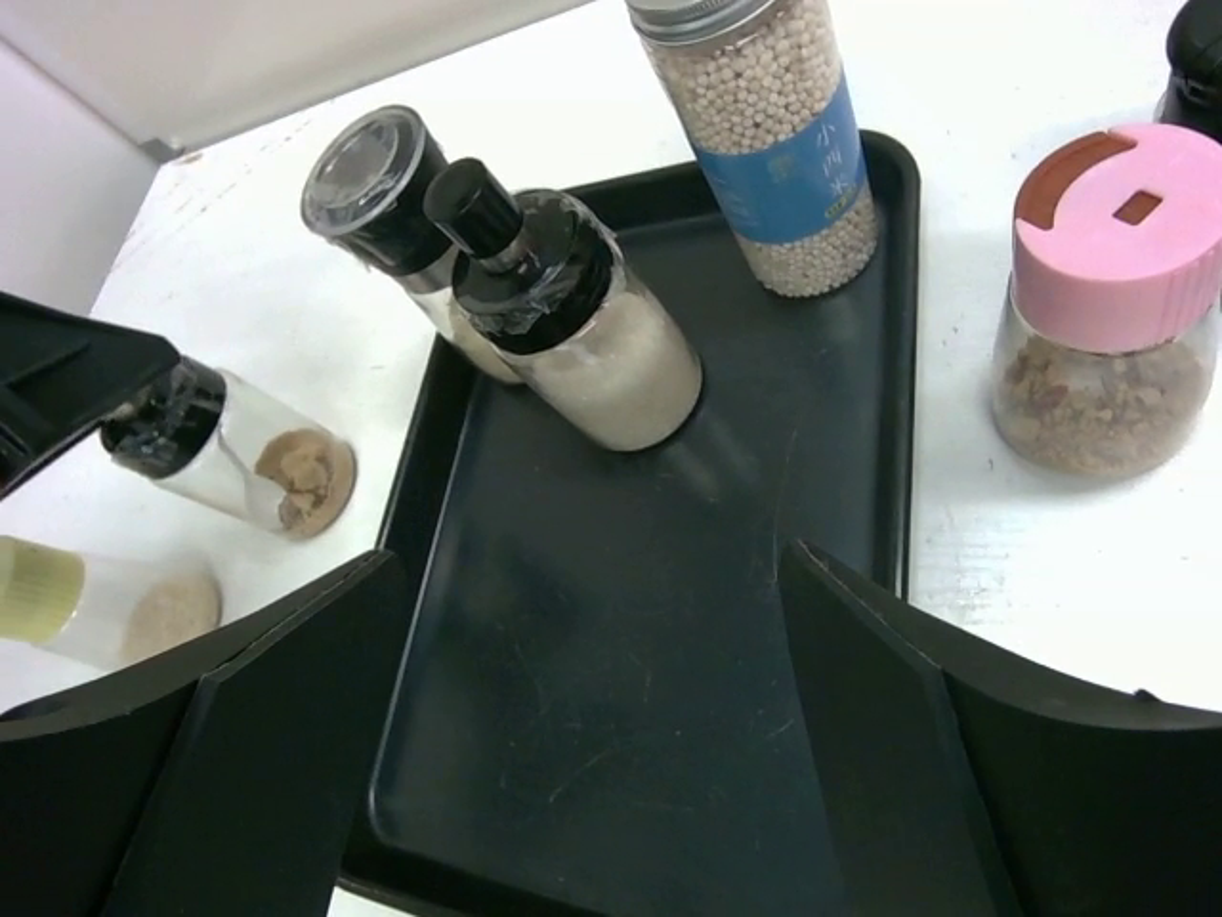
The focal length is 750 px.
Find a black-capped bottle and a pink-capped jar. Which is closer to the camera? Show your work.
Black-capped bottle: pixel (545, 285), depth ≈ 25.2 cm
Pink-capped jar: pixel (1104, 354), depth ≈ 19.6 cm
Depths: 19.6 < 25.2
Closer to the camera: pink-capped jar
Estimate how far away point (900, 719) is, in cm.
8.6
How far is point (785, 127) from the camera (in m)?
0.25
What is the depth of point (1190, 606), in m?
0.23
